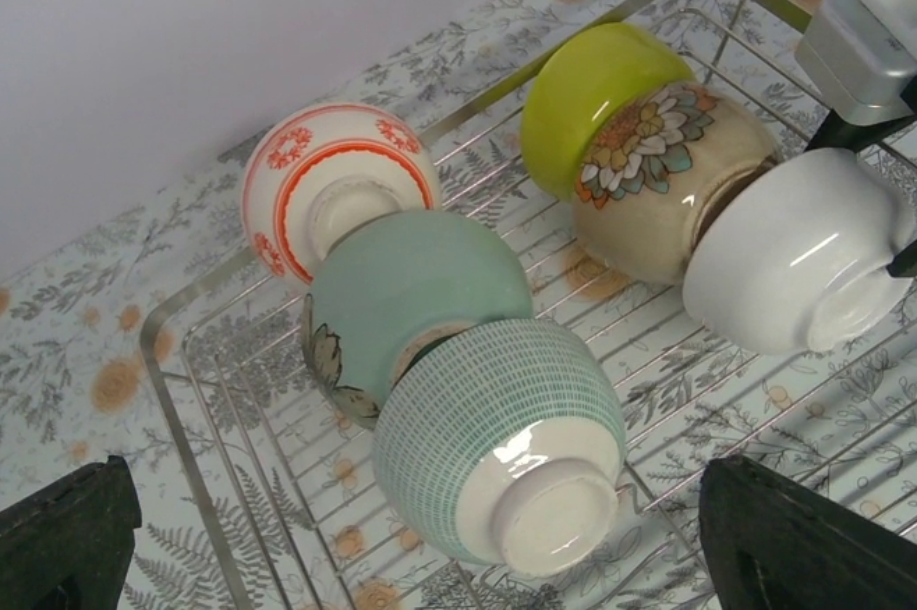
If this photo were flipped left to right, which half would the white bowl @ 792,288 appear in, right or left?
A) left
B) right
A)

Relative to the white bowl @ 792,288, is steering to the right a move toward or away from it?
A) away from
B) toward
B)

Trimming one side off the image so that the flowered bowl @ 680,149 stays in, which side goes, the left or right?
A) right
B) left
B)

